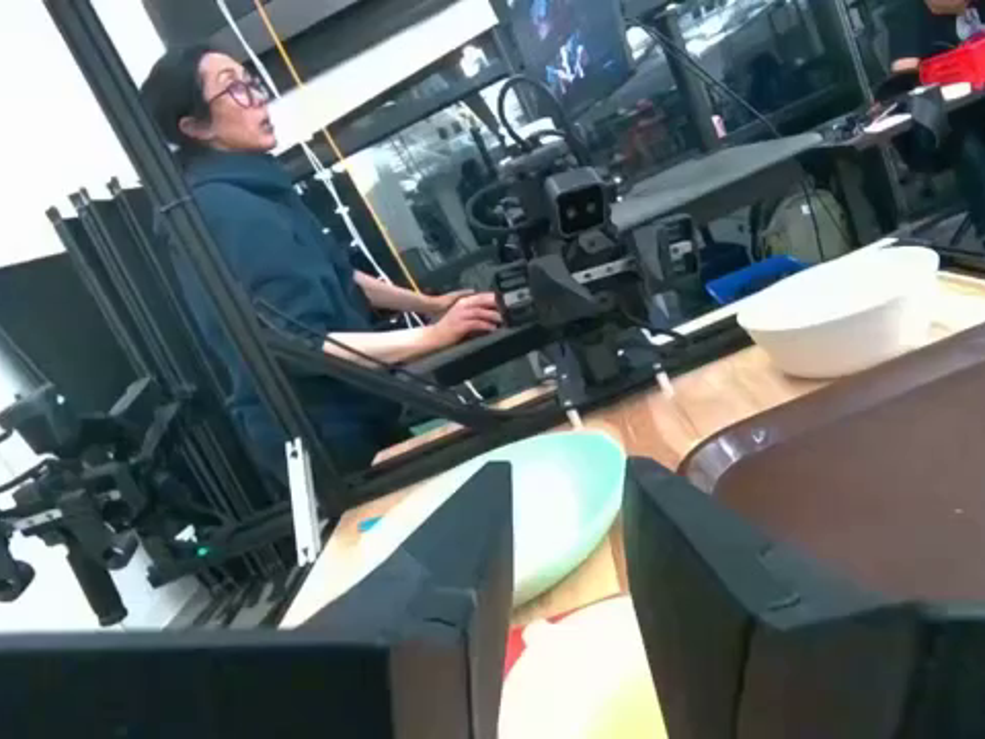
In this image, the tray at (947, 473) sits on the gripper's right.
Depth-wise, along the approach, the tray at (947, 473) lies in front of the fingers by 25.5 centimetres.
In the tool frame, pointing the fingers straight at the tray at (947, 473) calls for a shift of 25.6 centimetres right and 14.2 centimetres down.
